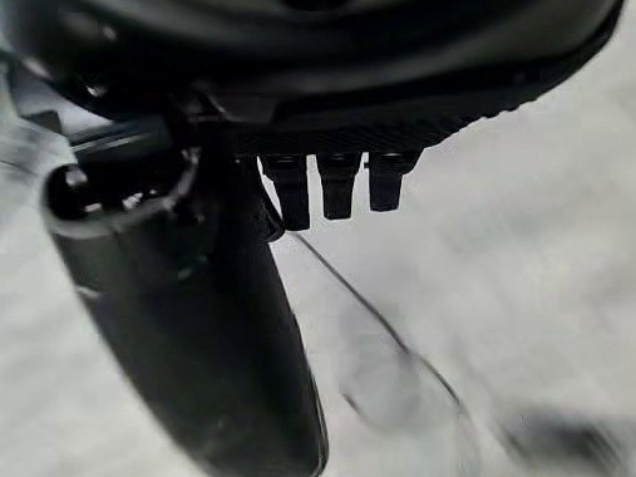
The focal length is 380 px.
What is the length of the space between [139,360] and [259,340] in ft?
0.068

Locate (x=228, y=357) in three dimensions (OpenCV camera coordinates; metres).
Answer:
(-0.016, 0.021, 0.065)

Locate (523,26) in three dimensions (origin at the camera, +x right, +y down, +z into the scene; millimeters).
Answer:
(27, -27, 51)

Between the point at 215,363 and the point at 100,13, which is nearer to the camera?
the point at 100,13

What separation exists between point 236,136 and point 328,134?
0.015 m

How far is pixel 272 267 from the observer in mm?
69

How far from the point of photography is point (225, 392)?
6.9 cm

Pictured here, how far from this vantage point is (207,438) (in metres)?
0.075

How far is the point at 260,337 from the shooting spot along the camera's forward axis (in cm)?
6.7

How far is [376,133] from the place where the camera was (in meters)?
0.064

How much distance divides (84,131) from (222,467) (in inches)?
2.81

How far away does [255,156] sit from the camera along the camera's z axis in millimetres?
63

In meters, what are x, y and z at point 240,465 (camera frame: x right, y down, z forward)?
(-0.017, 0.049, 0.080)

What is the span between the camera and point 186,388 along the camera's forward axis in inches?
2.65

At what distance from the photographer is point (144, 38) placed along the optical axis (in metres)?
0.044

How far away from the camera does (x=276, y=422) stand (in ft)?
0.248

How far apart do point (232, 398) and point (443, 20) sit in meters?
0.069

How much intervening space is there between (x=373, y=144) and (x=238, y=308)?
0.037 metres

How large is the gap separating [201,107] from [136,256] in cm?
2.3
